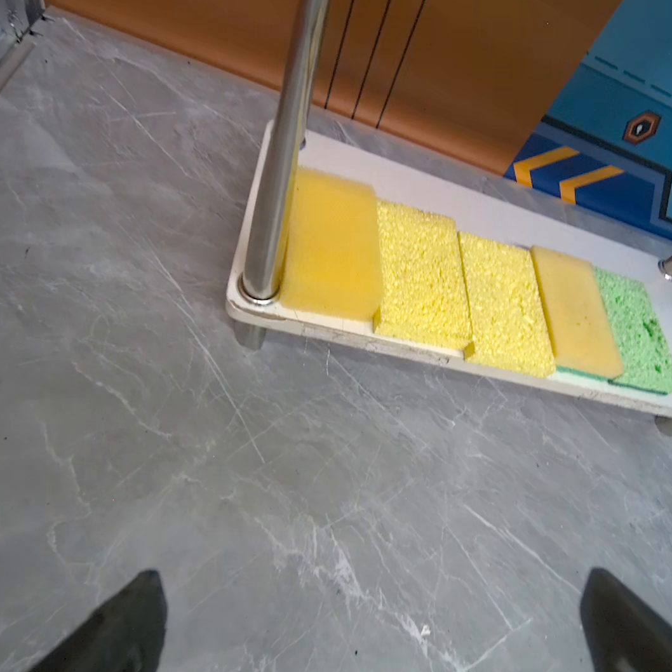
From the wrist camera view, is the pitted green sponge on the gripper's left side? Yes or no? no
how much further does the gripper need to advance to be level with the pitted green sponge For the fingertips to be even with the pitted green sponge, the arm must advance 301 mm.
